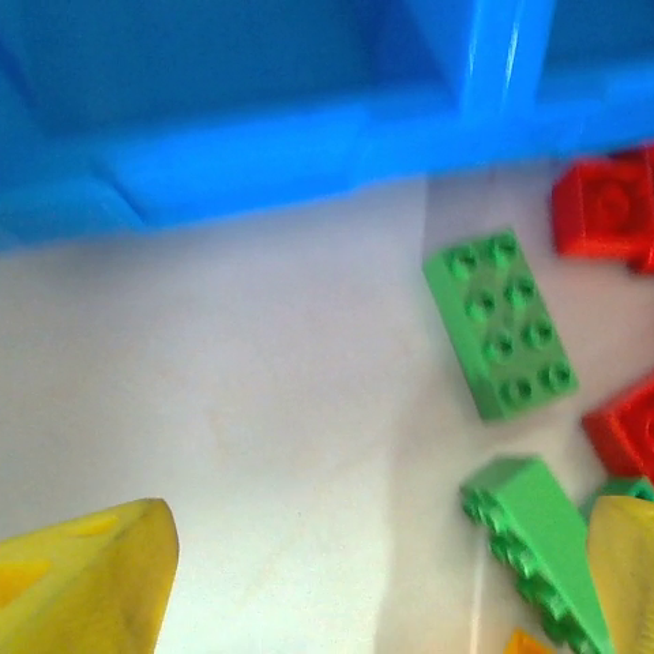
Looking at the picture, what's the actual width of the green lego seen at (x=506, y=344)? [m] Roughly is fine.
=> 0.03 meters or so.
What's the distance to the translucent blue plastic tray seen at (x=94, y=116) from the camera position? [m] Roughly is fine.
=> About 0.19 meters.
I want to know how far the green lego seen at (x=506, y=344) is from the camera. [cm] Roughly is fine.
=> That's 18 centimeters.
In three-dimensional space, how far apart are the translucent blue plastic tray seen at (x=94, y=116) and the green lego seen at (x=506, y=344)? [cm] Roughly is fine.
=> Close to 17 centimeters.
